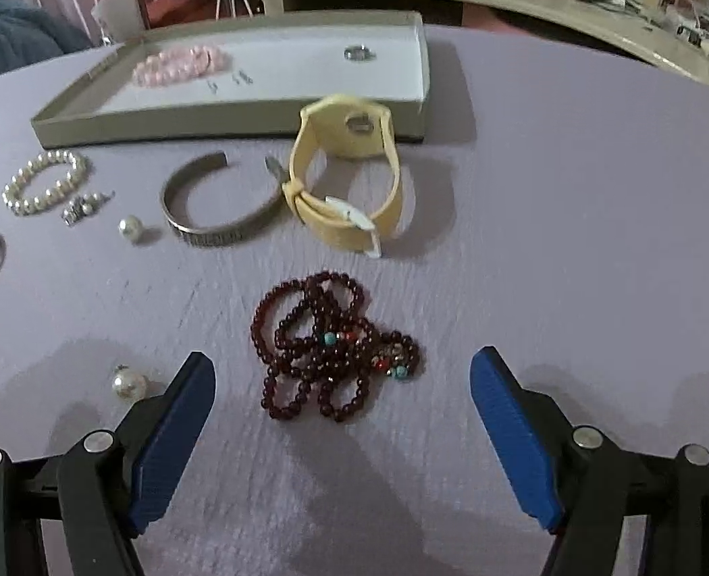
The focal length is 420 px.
farther from viewpoint pixel 108,196 vs pixel 69,269:
Pixel 108,196
shallower of pixel 256,403 and pixel 260,175:
Pixel 256,403
pixel 681,377 depth value:
5.2 in
estimated depth of pixel 76,264:
7.0 in
pixel 194,194 depth value:
8.1 in
direct distance pixel 108,196–pixel 681,377:
12.0 in
